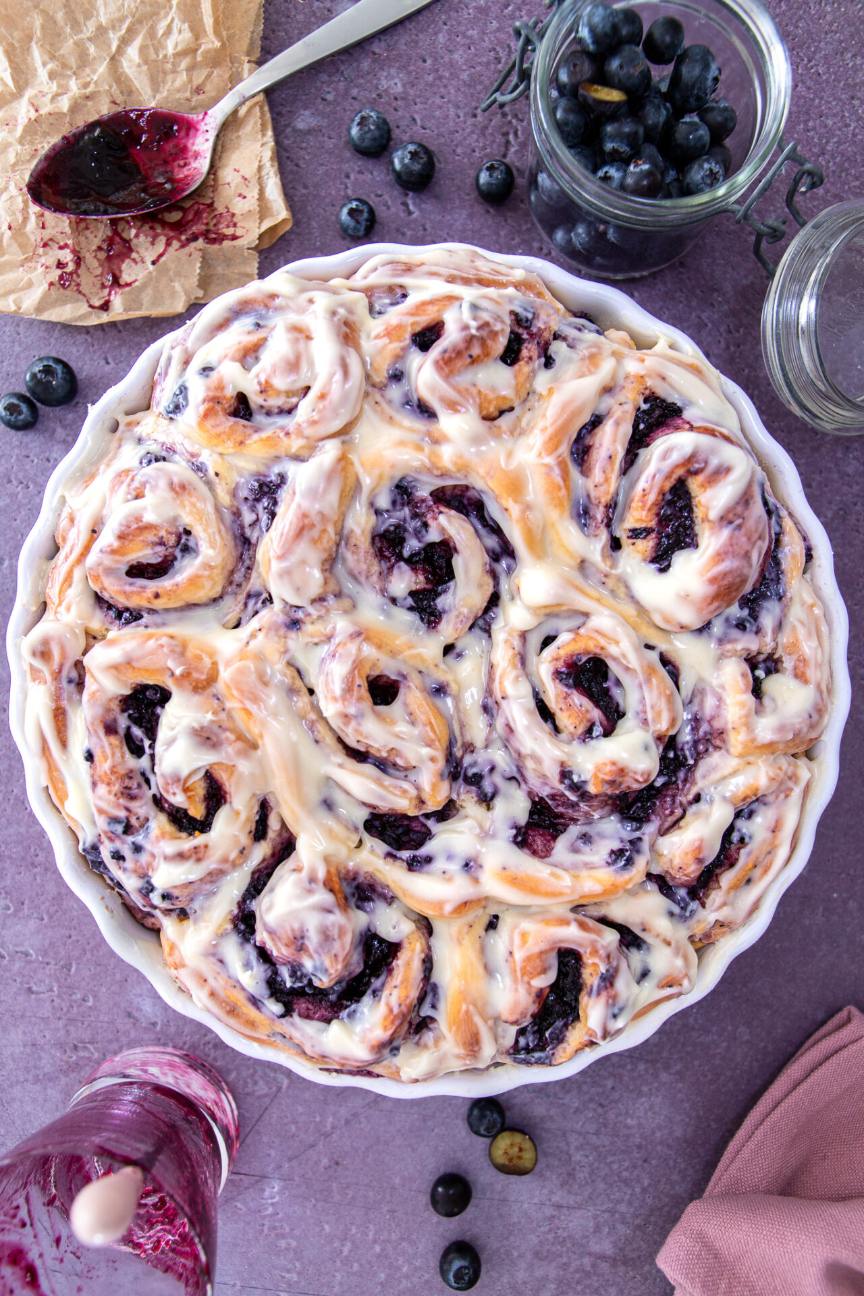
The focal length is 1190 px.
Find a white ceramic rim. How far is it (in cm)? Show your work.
Location: (149, 943)
Edges: (32, 808), (835, 581)
Size in pixels = √((835 − 32)² + (808 − 581)²) = 834 px
Actual size ≈ 28.3 cm
Distance from the camera = focal length × actual size / size in pixels = 1190 × 28.3 / 834 = 40.4 cm
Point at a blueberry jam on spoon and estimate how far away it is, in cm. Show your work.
Location: (123, 163)
Edges: (28, 188), (211, 140)
Size in pixels = √((211 − 28)² + (188 − 140)²) = 189 px
Actual size ≈ 7.2 cm
Distance from the camera = focal length × actual size / size in pixels = 1190 × 7.2 / 189 = 45.3 cm
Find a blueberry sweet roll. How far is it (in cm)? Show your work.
Location: (170, 770)
Edges: (139, 632), (193, 907)
Size in pixels = √((193 − 139)² + (907 − 632)²) = 280 px
Actual size ≈ 8.4 cm
Distance from the camera = focal length × actual size / size in pixels = 1190 × 8.4 / 280 = 35.7 cm
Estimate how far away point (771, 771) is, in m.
0.364
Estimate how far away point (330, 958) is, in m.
0.348
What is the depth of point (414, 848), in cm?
36.0
